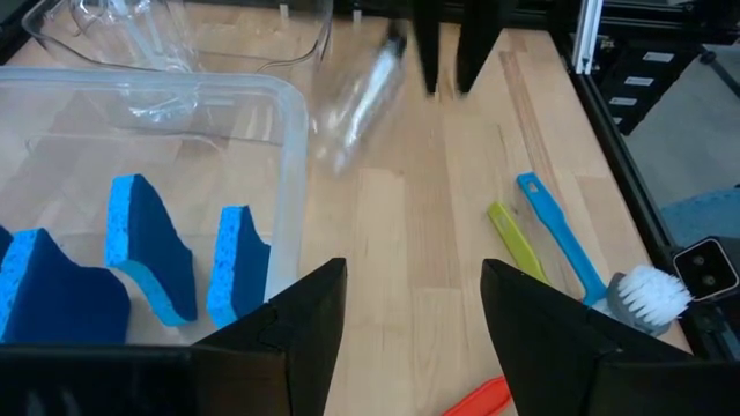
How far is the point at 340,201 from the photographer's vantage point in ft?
1.190

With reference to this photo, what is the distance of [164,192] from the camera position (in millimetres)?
354

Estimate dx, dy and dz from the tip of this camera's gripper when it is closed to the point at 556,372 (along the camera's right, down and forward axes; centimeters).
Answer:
(2.2, 0.9, -4.6)

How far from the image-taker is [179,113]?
0.777ft

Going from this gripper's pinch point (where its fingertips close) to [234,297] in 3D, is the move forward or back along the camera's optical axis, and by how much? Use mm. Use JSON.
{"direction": "forward", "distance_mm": 90}

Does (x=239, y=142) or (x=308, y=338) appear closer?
(x=308, y=338)

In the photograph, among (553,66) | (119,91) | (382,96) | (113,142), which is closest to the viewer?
(119,91)

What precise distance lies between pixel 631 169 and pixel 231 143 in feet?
1.443

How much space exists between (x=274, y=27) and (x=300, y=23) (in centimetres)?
3.7

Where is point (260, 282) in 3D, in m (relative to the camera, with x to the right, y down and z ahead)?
(-0.070, 0.044, 0.234)

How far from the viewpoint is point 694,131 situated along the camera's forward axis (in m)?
1.651

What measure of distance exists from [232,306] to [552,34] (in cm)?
60.5

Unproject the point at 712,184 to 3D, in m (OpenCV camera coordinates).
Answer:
(1.345, -0.110, 1.465)

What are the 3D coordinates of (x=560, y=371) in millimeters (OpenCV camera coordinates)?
(32, 27, 63)

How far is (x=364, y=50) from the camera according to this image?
0.511 meters

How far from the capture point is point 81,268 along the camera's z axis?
23.4 centimetres

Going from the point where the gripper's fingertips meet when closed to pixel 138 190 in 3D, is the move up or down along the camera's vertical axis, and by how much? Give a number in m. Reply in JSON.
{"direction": "up", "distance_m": 0.033}

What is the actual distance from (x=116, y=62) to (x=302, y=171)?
279 mm

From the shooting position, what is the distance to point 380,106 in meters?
0.447

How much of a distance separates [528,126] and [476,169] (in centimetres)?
10.6

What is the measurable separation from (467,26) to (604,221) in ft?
0.952

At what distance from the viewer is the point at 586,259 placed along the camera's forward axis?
0.297m

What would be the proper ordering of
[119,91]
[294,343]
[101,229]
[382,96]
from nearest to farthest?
[294,343]
[119,91]
[101,229]
[382,96]

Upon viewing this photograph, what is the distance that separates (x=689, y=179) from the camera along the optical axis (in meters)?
1.473

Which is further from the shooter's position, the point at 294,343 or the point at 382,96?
the point at 382,96

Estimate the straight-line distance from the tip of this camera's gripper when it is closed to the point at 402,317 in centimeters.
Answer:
20.4

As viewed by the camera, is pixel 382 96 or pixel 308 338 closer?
pixel 308 338
